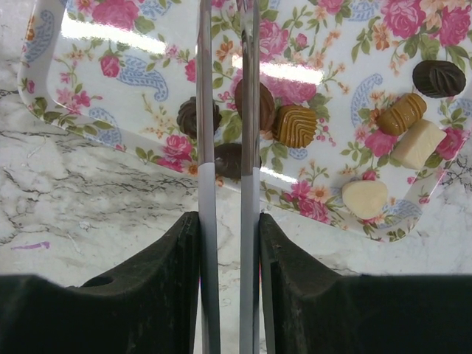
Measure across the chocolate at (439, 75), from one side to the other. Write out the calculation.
True size ≈ 2.5 cm
Edges: (439, 60), (439, 97)
Apparent size = 97 - 60 = 37 px
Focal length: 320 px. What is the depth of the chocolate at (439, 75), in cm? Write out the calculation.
Distance = focal length × true size / apparent size = 320 × 2.5 / 37 = 21.6 cm
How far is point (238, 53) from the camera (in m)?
0.21
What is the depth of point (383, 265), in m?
0.28
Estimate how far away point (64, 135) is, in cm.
21.3
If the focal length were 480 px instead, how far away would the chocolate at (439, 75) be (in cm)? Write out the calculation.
Distance = focal length × true size / apparent size = 480 × 2.5 / 37 = 32.4 cm
